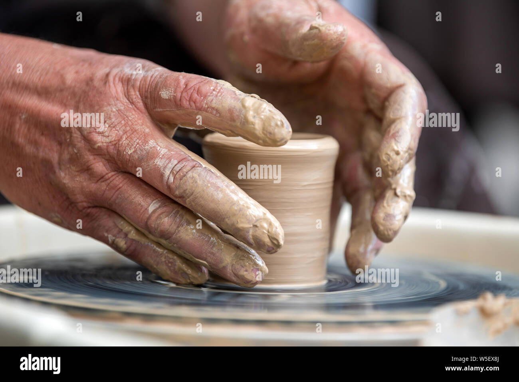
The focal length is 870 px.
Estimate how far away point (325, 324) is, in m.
0.427
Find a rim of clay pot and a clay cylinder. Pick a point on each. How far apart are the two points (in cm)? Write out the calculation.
Rim of clay pot: pixel (290, 145), depth ≈ 49.9 cm
Clay cylinder: pixel (285, 198), depth ≈ 50.6 cm
Offset across the image ≈ 3.1 cm
Depth offset = 50.6 - 49.9 = 0.7 cm
Straight-line distance = √(offset across the image² + depth offset²) = √(3.1² + 0.7²) = 3.2 cm
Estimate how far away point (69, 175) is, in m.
0.501
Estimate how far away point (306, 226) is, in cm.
51.6
